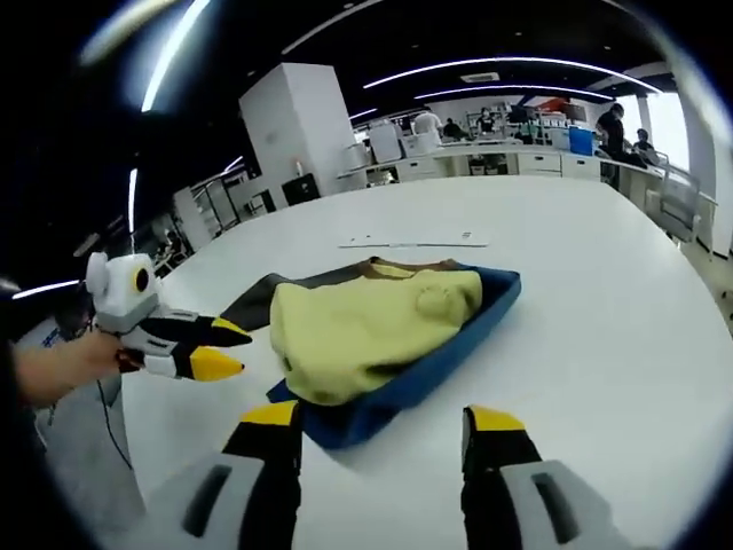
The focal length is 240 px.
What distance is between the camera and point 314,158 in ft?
7.762

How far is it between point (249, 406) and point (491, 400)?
22.3cm

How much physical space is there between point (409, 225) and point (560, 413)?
17.40 inches

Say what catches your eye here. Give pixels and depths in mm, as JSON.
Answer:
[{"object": "white strip", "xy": [411, 241], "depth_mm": 420}]

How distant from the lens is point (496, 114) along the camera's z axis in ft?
13.469

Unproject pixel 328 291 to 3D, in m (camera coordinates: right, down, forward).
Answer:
(-0.056, -0.003, 0.269)

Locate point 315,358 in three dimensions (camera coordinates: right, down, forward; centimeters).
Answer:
(-4.5, 4.7, 16.8)

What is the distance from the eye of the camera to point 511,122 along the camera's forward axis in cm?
381.1

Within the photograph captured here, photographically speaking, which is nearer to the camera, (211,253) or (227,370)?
(227,370)

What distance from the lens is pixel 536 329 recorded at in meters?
0.192

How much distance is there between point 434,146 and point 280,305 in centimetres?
247.2

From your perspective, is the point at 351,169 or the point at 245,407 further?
the point at 351,169

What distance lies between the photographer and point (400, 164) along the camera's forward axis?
6.788 ft

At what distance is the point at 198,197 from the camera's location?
15.144 ft

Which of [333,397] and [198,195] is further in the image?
[198,195]

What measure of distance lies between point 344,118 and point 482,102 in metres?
4.432

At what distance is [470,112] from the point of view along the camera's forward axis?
462.7 cm

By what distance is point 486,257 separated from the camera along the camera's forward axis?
1.037 feet
